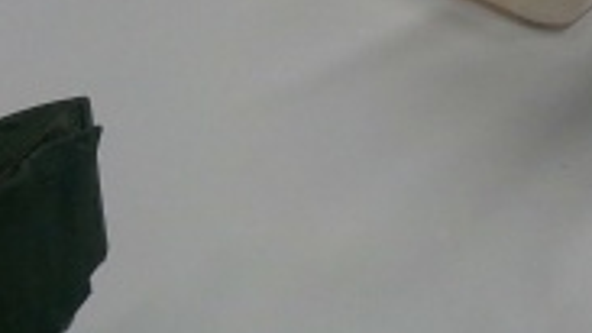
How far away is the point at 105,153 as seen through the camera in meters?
0.26

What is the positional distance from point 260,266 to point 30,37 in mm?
154

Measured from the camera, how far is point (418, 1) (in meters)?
0.37

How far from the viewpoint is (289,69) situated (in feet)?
1.00

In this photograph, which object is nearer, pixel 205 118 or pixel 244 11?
pixel 205 118

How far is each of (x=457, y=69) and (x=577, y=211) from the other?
95mm

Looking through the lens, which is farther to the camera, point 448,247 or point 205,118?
point 205,118

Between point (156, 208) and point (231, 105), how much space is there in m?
0.06

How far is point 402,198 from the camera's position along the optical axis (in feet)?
0.83

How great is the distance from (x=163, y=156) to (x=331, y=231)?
0.07 m

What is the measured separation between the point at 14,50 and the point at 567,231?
0.750ft

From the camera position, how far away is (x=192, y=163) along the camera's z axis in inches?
10.07

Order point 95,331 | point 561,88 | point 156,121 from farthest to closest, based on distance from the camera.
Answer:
point 561,88
point 156,121
point 95,331

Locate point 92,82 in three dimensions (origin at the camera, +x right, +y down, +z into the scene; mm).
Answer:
(-80, -34, 285)

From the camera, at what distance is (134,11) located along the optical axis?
32.9 cm

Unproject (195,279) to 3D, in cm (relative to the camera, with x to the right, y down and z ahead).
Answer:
(-2.9, 3.3, 21.7)

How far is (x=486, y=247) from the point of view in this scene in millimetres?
238

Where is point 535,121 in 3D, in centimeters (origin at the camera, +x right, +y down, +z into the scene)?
(10.4, -2.0, 29.6)

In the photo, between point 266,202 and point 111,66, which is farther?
point 111,66

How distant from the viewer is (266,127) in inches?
10.80

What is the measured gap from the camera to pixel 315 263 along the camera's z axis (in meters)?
0.23

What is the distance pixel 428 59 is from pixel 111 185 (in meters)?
0.16

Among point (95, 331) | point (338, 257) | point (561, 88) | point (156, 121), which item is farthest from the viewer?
point (561, 88)
